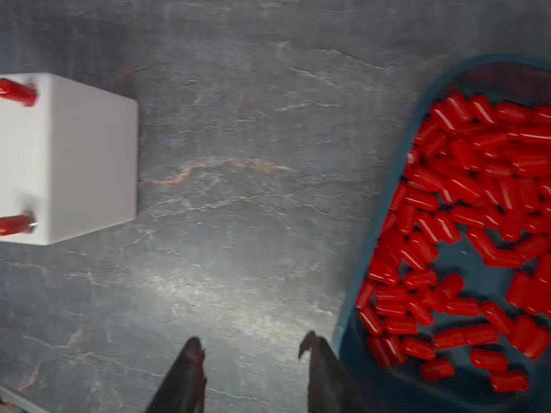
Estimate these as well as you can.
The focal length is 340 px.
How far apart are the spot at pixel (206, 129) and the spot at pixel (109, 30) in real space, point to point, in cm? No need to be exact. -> 14 cm.
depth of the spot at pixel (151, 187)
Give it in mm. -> 318 mm.
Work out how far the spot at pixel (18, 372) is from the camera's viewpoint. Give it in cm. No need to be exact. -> 37 cm.
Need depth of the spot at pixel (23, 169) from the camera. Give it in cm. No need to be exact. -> 21 cm.
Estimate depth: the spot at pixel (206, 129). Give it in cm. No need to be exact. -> 30 cm.
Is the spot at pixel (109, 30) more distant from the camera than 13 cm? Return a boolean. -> True
